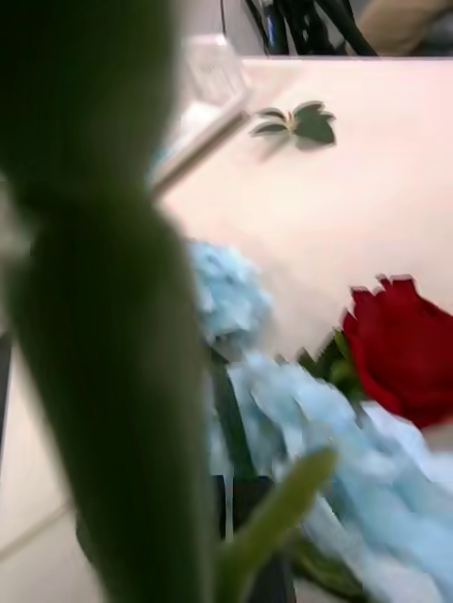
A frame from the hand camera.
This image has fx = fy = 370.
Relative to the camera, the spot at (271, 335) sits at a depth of 13.1 inches.
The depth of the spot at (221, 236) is 18.7 inches.
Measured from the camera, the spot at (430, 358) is 7.9 inches away.
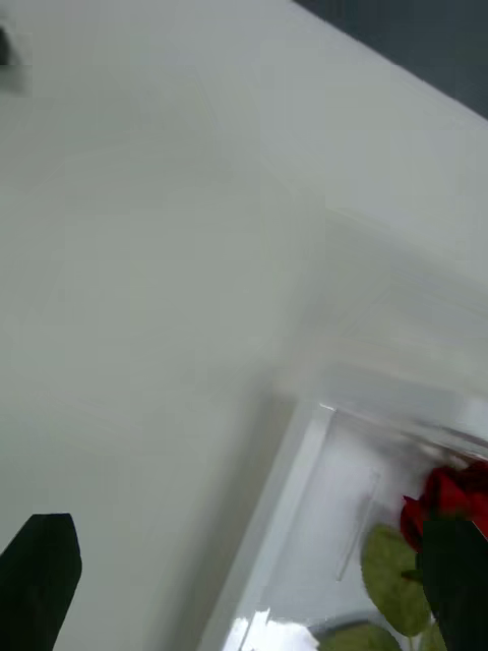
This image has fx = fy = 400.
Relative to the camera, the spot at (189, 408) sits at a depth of 10.2 inches.
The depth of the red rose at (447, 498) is 10.0 inches.
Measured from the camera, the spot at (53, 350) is 9.7 inches away.
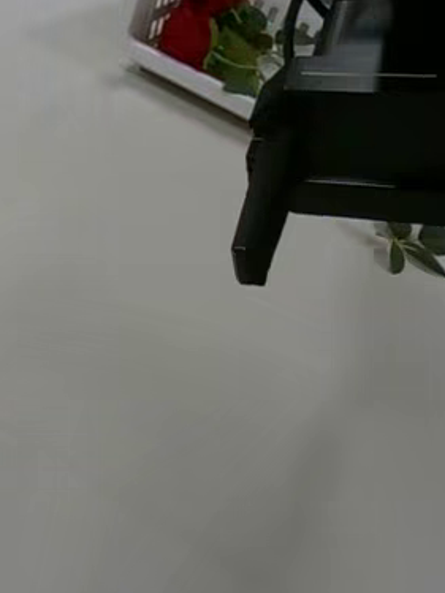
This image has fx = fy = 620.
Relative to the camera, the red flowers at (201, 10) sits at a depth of 29.4 inches.
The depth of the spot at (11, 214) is 19.0 inches.
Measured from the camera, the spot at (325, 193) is 9.4 inches away.
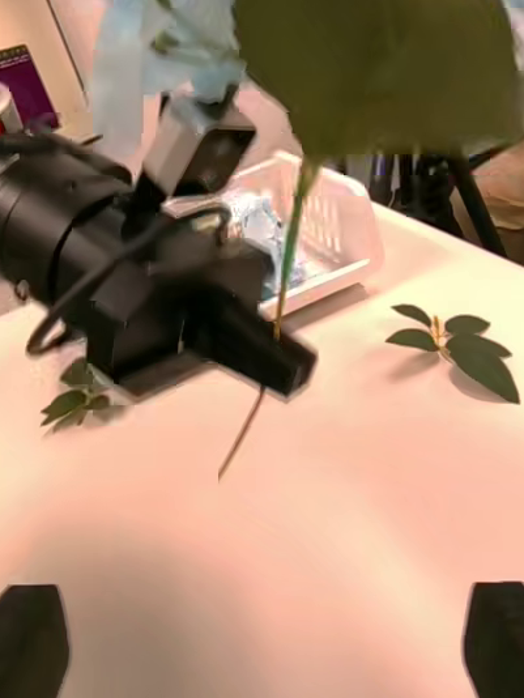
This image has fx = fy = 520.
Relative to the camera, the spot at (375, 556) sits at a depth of 14.1 inches.
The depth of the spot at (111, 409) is 22.6 inches.
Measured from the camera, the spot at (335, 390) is 19.9 inches away.
